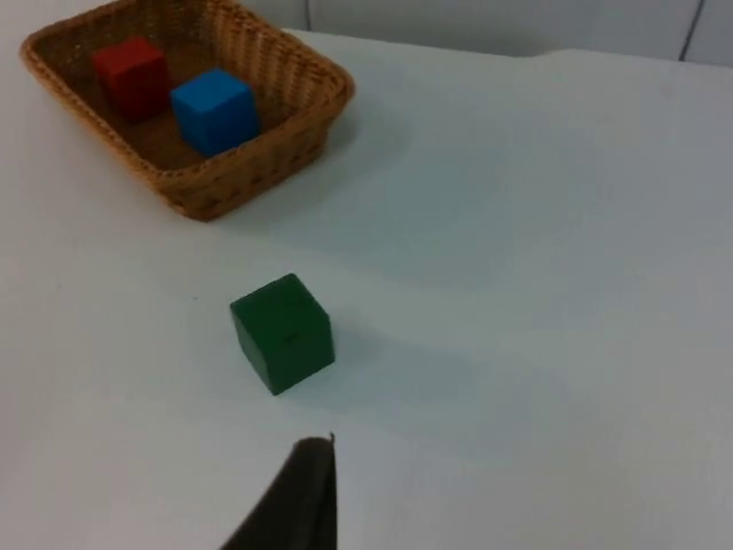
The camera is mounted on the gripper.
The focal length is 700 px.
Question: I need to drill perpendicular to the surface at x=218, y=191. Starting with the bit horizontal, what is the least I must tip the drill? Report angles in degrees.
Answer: around 18 degrees

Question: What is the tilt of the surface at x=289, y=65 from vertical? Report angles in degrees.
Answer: around 19 degrees

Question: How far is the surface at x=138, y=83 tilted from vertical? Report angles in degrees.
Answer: around 0 degrees

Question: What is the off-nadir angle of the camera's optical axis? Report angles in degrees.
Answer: around 42 degrees

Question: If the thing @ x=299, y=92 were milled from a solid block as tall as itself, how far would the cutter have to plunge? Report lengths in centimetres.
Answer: around 5.7 cm

